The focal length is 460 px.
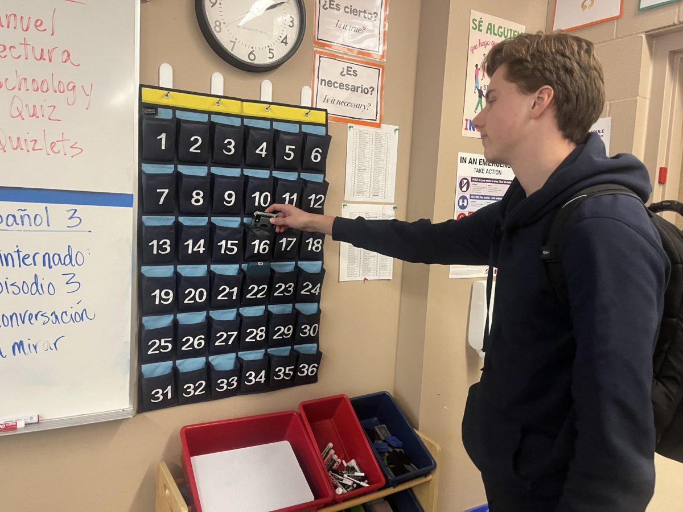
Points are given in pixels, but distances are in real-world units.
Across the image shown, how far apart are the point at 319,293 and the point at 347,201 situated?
0.33 m

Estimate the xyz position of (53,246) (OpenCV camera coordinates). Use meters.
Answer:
(-0.70, -0.02, 1.12)

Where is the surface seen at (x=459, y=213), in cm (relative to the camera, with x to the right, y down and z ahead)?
(42, -15, 166)

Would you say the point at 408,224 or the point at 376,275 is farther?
the point at 376,275

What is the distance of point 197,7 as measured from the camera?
124cm

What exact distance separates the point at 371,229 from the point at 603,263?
71cm

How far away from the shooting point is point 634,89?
164 centimetres

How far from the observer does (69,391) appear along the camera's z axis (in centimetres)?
117

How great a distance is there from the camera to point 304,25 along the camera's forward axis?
137 centimetres

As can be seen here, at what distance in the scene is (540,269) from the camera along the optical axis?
840mm

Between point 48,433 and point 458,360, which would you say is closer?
point 48,433

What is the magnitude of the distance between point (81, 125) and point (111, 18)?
10.5 inches

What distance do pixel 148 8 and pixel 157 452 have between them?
123 centimetres

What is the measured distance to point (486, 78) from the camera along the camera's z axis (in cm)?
162

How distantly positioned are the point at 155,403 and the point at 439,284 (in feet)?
3.25

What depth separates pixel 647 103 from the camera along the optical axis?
1647 millimetres

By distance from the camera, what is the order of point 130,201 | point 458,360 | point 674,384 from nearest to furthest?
point 674,384 → point 130,201 → point 458,360

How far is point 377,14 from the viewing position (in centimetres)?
154

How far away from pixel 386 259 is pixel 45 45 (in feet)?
3.79

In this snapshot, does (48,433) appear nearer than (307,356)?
Yes

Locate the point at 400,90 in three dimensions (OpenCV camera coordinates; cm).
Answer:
(21, -59, 163)

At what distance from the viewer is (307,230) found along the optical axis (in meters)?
1.38

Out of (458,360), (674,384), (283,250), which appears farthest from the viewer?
(458,360)
